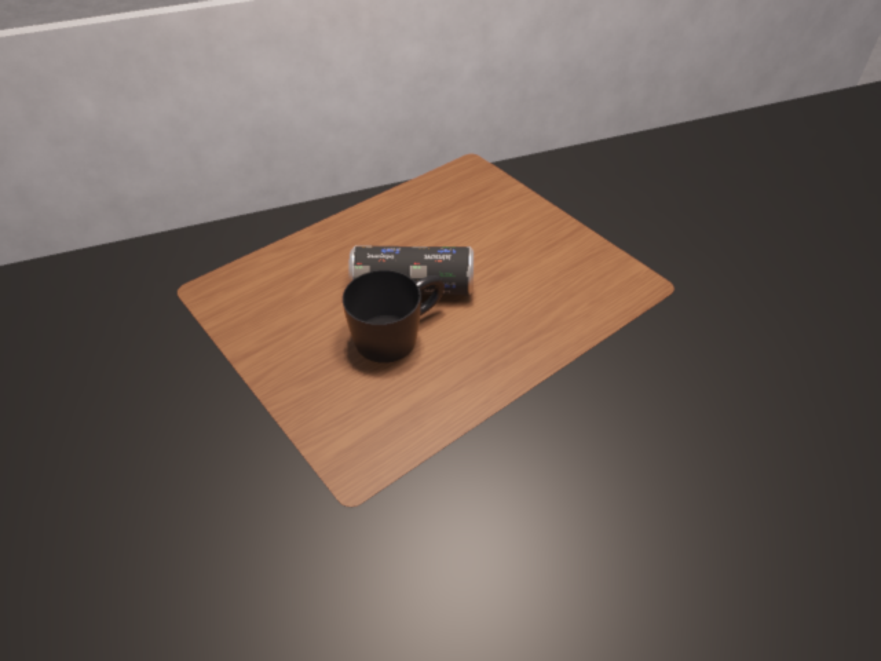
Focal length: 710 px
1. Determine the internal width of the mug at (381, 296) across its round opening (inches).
3.0 inches.
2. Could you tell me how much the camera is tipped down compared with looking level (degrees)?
47°.
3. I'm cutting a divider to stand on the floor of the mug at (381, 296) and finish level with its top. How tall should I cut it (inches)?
2.3 inches.
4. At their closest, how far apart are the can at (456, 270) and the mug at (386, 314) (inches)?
0.2 inches.
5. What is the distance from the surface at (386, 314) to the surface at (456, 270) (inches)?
3.5 inches.
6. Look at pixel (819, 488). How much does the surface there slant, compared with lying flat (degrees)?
0°.
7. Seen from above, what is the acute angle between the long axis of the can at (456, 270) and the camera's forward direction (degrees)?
88°.
